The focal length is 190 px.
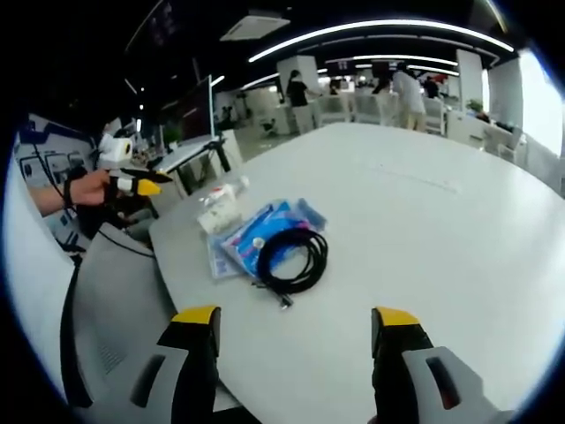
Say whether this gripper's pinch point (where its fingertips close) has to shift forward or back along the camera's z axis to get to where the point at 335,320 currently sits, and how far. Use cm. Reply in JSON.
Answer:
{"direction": "forward", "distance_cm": 7.2}

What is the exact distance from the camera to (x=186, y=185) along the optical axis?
1513mm

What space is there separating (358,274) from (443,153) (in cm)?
65.6

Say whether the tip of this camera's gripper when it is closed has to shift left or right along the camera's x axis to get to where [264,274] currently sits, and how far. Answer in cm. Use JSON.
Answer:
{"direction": "left", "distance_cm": 4.8}

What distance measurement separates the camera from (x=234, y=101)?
399.0 cm

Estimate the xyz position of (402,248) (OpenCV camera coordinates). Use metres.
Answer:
(0.176, 0.045, 0.257)

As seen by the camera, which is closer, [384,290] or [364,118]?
[384,290]

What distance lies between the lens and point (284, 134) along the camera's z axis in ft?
12.97

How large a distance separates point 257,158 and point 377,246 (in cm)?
62.6

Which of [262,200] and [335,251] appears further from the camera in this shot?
[262,200]

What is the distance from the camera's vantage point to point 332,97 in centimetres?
228.8

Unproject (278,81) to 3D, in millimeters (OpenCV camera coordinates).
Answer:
(-320, -3484, 3758)

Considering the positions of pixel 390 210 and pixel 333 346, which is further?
pixel 390 210

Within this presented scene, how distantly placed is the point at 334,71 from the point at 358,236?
3.68 m

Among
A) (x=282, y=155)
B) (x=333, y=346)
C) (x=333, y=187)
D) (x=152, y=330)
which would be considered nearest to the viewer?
(x=333, y=346)

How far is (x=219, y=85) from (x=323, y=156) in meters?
5.06

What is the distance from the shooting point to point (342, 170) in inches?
19.91

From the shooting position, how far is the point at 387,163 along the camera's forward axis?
0.49 m

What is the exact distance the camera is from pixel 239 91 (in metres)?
3.91

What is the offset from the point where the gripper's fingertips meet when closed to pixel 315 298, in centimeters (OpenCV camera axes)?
(2.1, 4.8, 10.3)

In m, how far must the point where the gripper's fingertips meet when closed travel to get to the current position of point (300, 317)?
0.11

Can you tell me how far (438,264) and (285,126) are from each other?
13.959ft

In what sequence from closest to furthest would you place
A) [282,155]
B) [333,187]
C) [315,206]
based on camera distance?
[315,206] → [333,187] → [282,155]

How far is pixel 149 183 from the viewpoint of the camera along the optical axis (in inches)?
10.64

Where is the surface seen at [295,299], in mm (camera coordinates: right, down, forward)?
(5, 106, 236)

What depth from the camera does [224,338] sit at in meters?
0.20

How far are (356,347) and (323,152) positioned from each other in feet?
2.06
